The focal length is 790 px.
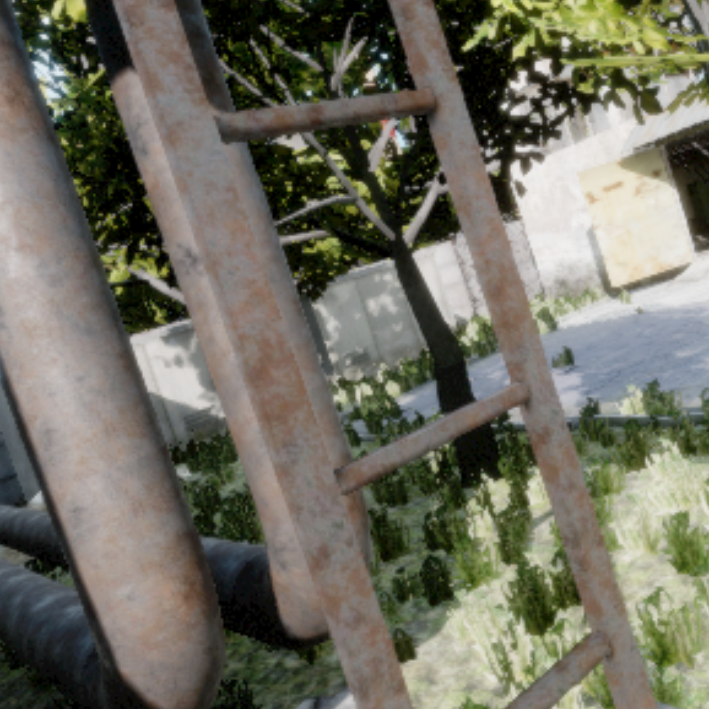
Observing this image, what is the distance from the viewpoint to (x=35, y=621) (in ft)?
19.2

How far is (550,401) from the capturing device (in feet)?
9.40

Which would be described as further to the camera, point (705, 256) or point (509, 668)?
point (705, 256)

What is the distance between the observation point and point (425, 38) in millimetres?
2746

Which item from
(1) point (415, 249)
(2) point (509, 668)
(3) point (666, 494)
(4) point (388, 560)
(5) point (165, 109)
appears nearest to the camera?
(5) point (165, 109)

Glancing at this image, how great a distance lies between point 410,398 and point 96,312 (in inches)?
601

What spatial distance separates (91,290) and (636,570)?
4.54 metres

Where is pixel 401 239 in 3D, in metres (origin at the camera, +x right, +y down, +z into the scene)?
(0.61, -1.44, 9.63)

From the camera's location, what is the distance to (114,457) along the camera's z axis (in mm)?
3672

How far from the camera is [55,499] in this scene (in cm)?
371

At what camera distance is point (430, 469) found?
10.2m

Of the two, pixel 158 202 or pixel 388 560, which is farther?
pixel 388 560

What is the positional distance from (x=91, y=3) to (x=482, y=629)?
4.72 metres

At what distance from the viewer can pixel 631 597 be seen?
562cm

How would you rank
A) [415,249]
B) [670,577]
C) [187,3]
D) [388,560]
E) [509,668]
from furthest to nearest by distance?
1. [415,249]
2. [388,560]
3. [670,577]
4. [509,668]
5. [187,3]

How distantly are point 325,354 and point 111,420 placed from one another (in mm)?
21581

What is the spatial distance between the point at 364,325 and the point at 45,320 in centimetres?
2241

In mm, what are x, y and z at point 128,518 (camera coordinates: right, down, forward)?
(-991, 730, 3680)

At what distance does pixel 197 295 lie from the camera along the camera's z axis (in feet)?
13.7

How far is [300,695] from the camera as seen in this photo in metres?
6.05

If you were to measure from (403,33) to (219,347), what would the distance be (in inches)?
78.9

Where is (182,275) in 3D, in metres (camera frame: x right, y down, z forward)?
(-0.88, -0.42, 4.23)

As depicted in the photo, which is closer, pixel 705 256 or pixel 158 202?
pixel 158 202
